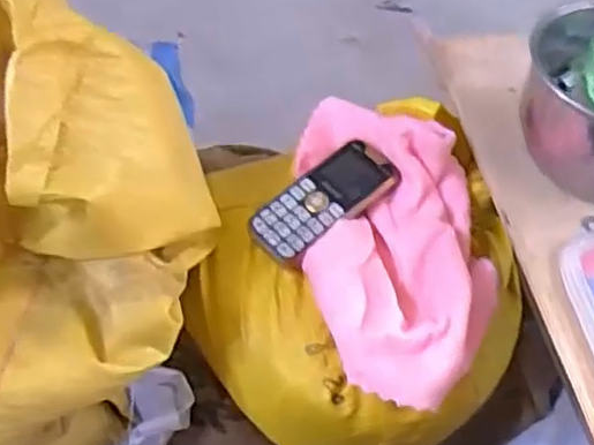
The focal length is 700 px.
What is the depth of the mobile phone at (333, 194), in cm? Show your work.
Edges: (260, 247), (384, 156)
Physical span across the line of sight: about 12.6 cm
Apparent span = sqrt((384 - 260)^2 + (247 - 156)^2) = 154 px
Distance from the camera = focal length * physical span / apparent span = 700 * 12.6 / 154 = 57.3 cm
